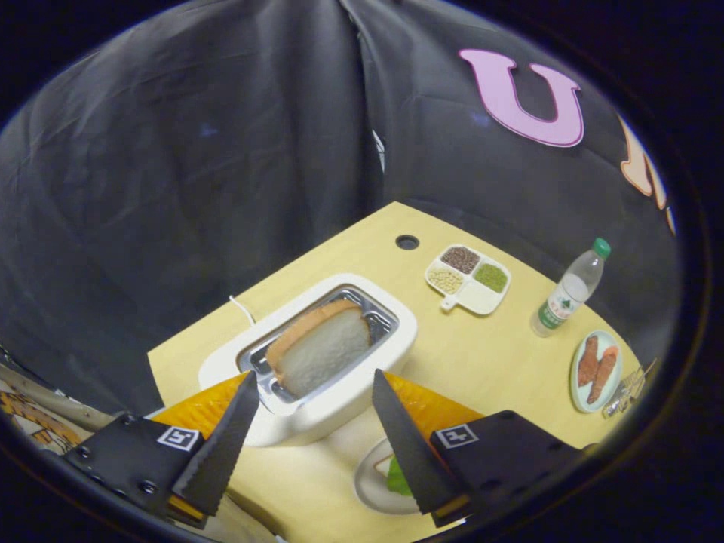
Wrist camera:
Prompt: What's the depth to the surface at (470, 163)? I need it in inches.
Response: I'd estimate 20.4 in.

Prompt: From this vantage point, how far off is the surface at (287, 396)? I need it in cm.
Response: Approximately 16.0 cm.

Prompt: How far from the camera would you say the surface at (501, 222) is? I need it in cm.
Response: About 55.7 cm from the camera.

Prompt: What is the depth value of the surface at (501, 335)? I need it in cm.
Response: Roughly 37.1 cm.

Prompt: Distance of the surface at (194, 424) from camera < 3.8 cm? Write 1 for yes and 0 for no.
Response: 0

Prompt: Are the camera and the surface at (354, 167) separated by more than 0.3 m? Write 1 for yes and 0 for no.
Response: 1

